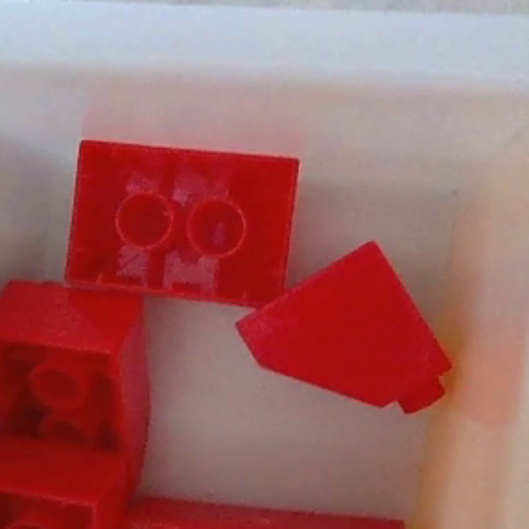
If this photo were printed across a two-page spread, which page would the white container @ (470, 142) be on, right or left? right
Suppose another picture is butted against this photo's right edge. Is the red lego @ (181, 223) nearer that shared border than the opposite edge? no
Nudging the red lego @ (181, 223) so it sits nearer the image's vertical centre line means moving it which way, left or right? right
